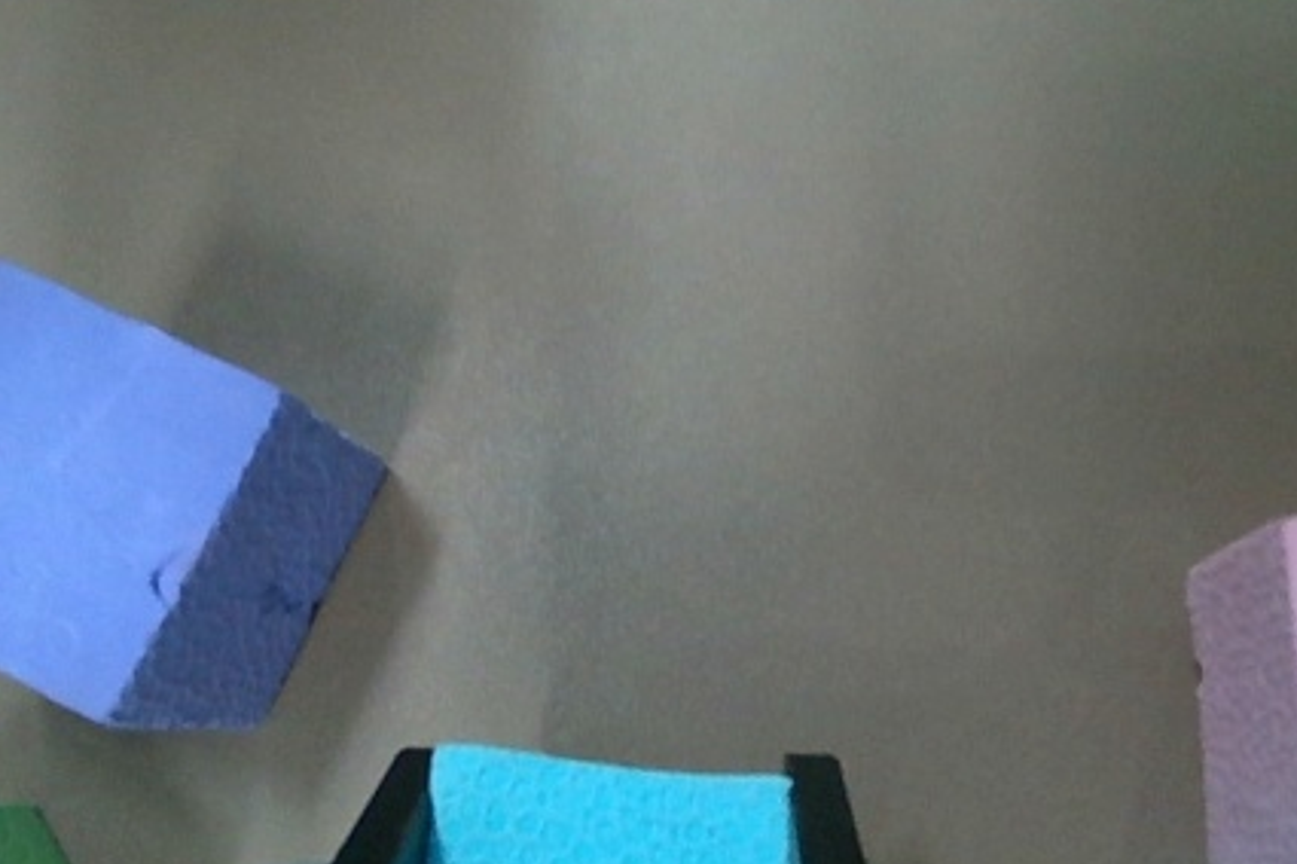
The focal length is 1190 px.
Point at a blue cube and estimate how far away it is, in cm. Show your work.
Pixel: (102, 508)
Edge pixels: (15, 680), (188, 350)
Size in pixels = sqrt((188 - 15)^2 + (680 - 350)^2) = 373 px
Actual size: about 5.7 cm
Depth = focal length * actual size / size in pixels = 1190 * 5.7 / 373 = 18.2 cm
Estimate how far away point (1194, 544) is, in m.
0.231
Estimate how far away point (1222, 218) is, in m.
0.248
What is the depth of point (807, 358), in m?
0.246
